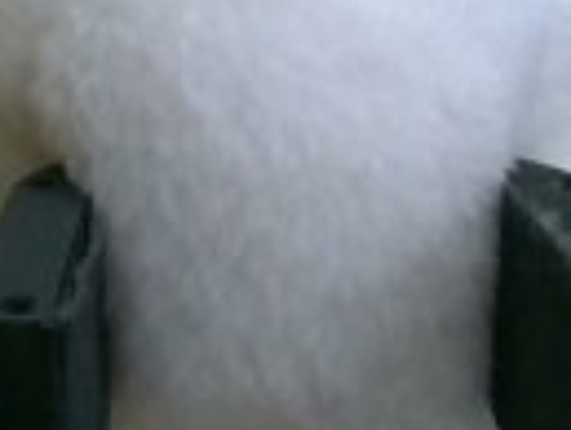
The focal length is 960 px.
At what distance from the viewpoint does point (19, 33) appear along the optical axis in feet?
0.302

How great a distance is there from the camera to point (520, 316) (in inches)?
3.51

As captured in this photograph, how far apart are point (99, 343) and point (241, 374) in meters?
0.013

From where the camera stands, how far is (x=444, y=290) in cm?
9.2

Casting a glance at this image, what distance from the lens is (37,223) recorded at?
0.278 ft

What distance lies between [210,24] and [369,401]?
0.038 meters

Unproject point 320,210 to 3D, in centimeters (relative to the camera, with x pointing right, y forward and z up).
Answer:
(0.3, 8.8, 0.0)

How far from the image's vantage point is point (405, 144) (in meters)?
0.089

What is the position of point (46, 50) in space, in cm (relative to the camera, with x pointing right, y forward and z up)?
(-2.3, 9.1, 1.6)

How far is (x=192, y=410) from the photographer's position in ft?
0.297

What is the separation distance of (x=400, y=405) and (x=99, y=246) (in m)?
0.032

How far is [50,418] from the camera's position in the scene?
7.3 centimetres

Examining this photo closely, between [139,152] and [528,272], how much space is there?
0.037 m

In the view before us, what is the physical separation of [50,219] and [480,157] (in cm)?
4.0

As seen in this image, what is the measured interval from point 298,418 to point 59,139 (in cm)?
3.5

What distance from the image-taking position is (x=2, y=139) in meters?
0.099

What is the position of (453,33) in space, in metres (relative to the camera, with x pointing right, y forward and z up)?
(0.015, 0.092, 0.017)

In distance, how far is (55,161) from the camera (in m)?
0.095
